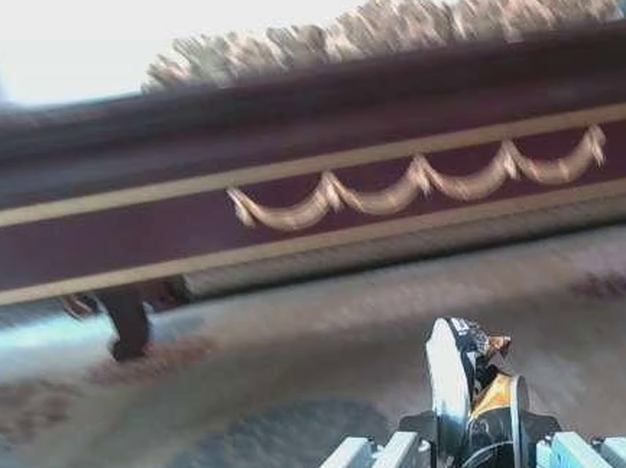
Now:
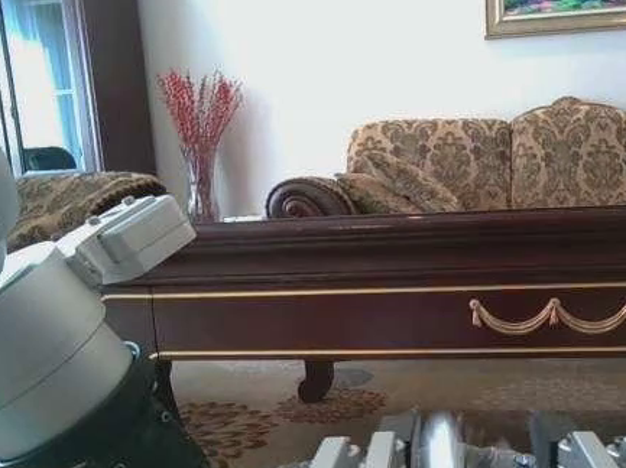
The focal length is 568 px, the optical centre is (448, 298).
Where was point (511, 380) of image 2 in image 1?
[355, 298]
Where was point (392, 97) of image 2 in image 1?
[181, 7]
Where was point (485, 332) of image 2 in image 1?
[262, 232]
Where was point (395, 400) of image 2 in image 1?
[229, 342]
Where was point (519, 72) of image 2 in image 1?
out of view
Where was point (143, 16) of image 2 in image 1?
out of view
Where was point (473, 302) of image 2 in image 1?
[235, 194]
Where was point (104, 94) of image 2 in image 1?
out of view
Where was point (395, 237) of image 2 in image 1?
[115, 127]
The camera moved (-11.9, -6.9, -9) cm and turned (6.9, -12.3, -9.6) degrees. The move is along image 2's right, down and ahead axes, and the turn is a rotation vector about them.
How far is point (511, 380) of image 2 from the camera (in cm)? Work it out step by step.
In image 1: (355, 298)
Lens distortion: small
With the camera's turn undone = (355, 298) rotated by (-6.9, 12.3, 9.6) degrees = (473, 361)
Parallax in x = 473 - 511 = -38 px
Pixels from centre = 473 - 448 = 25 px
Depth = (focal length × move right - pixels from centre × move ahead) / parallax = (568 × (-11.9) - 25 × (-9)) / (-38) = (-6759.2 - (-225)) / (-38) = -6534.2 / (-38) = 172.0 cm
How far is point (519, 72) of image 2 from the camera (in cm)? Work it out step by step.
In image 1: out of view, so can't triangulate
Estimated depth ≈ 269.8 cm
